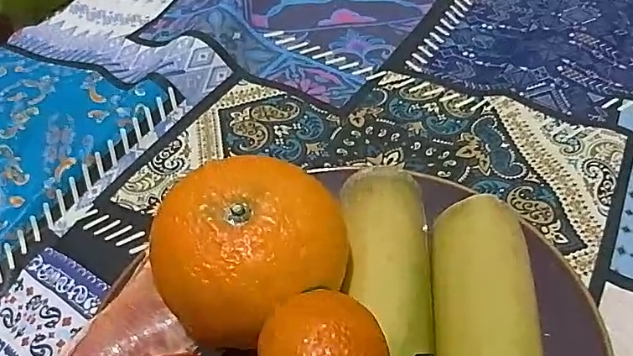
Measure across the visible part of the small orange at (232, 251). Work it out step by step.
Physical size ≈ 6.0 cm
Edge pixels: (163, 300), (325, 188)
Size in pixels = √((325 - 163)² + (300 - 188)²) = 197 px
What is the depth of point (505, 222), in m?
0.17
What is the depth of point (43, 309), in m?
0.21
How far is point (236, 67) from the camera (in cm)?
31.5
